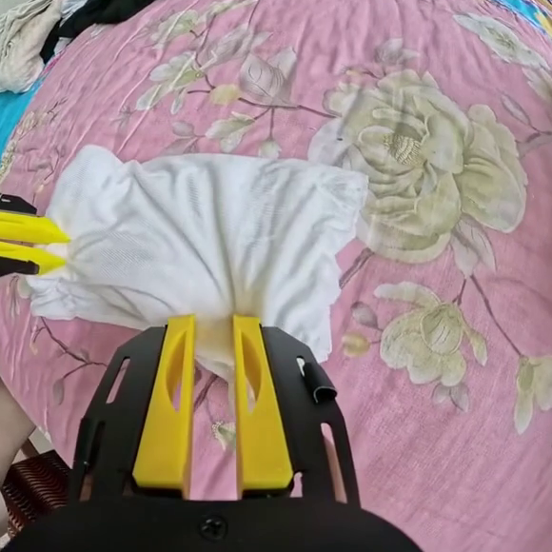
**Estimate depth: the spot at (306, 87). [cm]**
22.9 cm.

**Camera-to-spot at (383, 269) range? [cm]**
17.8 cm.

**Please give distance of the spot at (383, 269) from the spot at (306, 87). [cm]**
18.7 cm.

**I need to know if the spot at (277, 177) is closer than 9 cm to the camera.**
No.

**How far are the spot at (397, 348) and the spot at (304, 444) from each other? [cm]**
12.1 cm.

